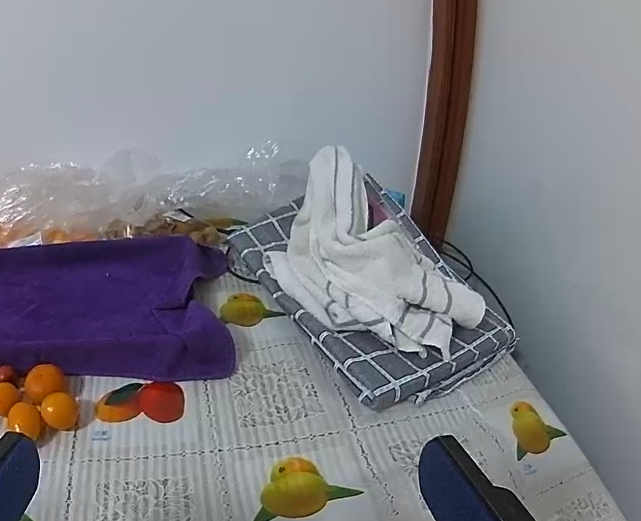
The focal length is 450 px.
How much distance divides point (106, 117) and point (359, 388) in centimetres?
50.8

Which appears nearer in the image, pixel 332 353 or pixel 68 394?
pixel 68 394

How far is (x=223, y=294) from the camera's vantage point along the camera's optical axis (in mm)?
528

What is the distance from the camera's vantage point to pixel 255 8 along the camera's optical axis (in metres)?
0.566

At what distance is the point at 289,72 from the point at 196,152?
0.609 ft

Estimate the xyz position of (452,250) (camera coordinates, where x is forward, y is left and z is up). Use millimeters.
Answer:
(754, -229, 20)

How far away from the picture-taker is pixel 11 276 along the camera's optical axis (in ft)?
1.618

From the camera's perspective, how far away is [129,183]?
0.573 meters

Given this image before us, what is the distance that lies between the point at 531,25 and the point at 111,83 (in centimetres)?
58.8

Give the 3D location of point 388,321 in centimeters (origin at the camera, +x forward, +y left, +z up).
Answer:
(43.6, -6.8, -5.8)

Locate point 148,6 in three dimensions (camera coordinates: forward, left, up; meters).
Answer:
(0.519, 0.217, 0.363)

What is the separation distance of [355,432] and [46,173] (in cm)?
53.0

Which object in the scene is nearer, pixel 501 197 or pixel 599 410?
pixel 599 410

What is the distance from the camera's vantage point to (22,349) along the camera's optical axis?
353 mm

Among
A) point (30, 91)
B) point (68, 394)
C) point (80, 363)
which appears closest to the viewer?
point (68, 394)

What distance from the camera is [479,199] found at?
680mm

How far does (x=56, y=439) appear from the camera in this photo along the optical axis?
12.20 inches

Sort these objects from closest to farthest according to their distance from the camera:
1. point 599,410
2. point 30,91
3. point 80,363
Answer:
point 80,363, point 599,410, point 30,91

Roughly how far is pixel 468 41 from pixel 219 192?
0.452 meters

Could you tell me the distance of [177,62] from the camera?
572 millimetres

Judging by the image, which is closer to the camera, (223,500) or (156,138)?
(223,500)

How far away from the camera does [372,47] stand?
642 millimetres

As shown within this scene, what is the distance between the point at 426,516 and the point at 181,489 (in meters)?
0.193
